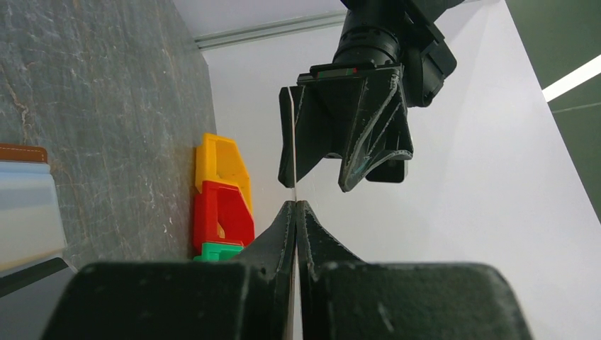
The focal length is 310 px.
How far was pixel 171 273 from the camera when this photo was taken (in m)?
0.032

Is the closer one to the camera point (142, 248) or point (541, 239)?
point (142, 248)

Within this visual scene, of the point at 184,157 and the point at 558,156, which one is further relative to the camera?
the point at 558,156

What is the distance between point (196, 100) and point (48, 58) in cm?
45.2

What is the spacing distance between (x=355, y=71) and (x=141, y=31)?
1.331 feet

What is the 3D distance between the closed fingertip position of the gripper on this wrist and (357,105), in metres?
0.090

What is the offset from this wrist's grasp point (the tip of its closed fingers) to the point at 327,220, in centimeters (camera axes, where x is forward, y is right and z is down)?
(63.5, 7.3, 10.9)

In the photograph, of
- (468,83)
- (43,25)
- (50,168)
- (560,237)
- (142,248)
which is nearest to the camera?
(50,168)

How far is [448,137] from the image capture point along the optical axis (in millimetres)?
823

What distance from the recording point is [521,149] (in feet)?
2.646

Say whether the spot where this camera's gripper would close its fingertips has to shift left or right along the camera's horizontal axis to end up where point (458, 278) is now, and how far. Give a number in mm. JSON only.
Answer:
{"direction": "right", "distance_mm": 18}

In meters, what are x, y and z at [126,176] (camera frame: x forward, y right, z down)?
(0.350, -0.199, 0.006)

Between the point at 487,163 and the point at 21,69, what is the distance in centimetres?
91.2

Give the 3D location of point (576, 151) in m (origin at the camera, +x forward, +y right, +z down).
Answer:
(1.506, 1.379, -0.099)

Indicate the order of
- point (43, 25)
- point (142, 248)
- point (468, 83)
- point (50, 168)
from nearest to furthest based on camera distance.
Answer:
point (50, 168) → point (43, 25) → point (142, 248) → point (468, 83)

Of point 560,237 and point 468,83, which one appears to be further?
point 468,83

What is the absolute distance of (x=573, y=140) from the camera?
1516 millimetres

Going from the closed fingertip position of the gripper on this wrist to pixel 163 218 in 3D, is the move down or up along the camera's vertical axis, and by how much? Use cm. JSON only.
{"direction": "down", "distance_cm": 4.8}

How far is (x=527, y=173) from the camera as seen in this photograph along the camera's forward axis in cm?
79.1

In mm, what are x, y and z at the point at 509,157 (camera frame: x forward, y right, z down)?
(802, 556, -36)

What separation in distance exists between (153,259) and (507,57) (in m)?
1.022

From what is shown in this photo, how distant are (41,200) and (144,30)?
1.220 feet

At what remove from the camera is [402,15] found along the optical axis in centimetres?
27.6

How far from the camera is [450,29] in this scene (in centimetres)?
90.5

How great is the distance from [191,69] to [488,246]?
839 mm

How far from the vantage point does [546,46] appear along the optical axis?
1.781m

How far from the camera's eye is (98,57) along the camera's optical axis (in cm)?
34.0
